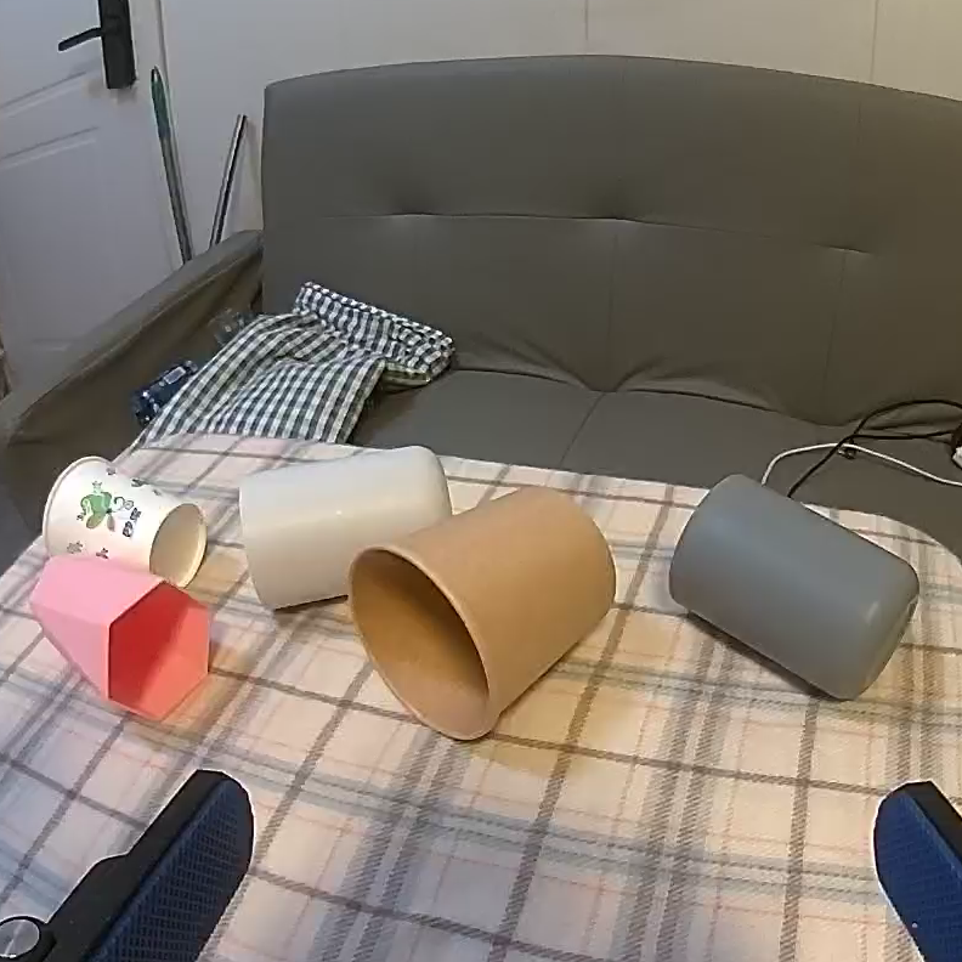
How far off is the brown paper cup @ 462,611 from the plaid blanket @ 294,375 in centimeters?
74.1 cm.

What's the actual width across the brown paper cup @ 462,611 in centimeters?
7.4 cm.

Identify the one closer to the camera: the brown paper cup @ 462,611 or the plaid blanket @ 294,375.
The brown paper cup.

